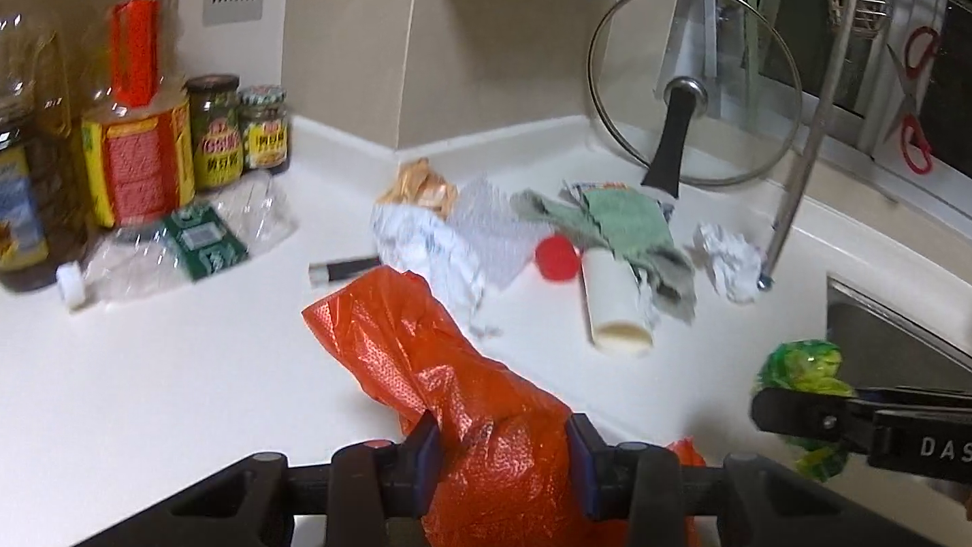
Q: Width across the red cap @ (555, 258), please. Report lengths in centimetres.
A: A grasp on the red cap @ (555, 258) requires a jaw opening of about 4 cm.
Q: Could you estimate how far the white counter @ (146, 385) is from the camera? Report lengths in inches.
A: The white counter @ (146, 385) is at a depth of 10 in.
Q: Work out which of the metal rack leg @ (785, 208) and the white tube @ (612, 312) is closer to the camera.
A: Looking at the metal rack leg @ (785, 208) and the white tube @ (612, 312), what sits nearer the lens is the white tube.
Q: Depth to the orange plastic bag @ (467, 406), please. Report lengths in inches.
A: The orange plastic bag @ (467, 406) has a depth from the camera of 6 in.
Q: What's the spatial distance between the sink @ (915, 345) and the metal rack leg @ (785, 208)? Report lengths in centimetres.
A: A straight line from the sink @ (915, 345) to the metal rack leg @ (785, 208) would be 35 cm long.
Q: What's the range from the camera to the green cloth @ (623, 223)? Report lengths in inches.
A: The distance from the camera to the green cloth @ (623, 223) is 18 in.
